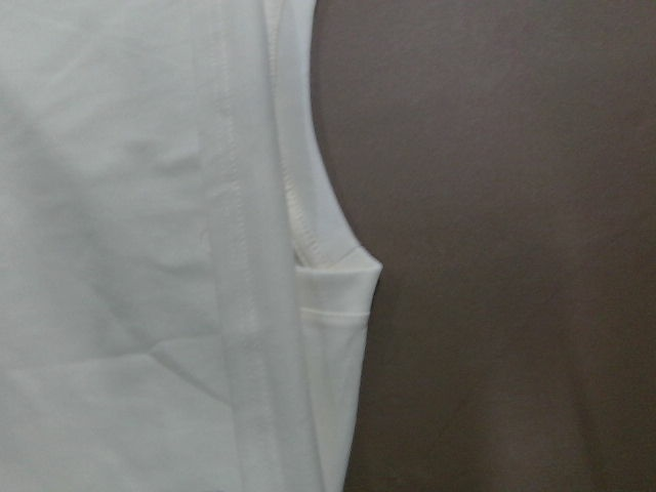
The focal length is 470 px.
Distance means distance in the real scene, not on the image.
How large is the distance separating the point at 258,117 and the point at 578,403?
0.645 feet

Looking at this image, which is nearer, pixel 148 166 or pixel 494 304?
pixel 494 304

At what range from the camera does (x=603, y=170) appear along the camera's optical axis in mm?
216

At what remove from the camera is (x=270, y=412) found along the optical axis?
222 millimetres

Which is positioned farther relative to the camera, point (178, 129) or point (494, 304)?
point (178, 129)

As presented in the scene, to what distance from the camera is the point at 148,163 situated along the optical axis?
0.780 ft

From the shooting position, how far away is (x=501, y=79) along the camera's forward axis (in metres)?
0.23

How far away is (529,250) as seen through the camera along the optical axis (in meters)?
0.22

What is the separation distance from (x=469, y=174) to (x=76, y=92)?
0.20 m

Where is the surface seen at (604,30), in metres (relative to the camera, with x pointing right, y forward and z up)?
(0.129, 0.221, 0.101)

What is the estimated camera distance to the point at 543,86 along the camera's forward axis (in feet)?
0.73

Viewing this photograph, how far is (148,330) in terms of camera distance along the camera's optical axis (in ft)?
0.76

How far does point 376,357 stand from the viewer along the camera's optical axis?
22.0cm

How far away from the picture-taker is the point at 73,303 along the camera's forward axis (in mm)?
237

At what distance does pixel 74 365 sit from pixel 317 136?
165 mm

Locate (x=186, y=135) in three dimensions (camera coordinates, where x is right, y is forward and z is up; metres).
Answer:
(-0.071, 0.236, 0.054)

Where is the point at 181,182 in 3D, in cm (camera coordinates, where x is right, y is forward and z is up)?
(-7.3, 23.6, 3.1)

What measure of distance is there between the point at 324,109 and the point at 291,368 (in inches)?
4.98

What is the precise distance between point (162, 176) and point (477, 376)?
178mm

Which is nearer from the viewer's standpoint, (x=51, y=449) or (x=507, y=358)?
(x=507, y=358)

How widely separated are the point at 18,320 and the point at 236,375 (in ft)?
0.38
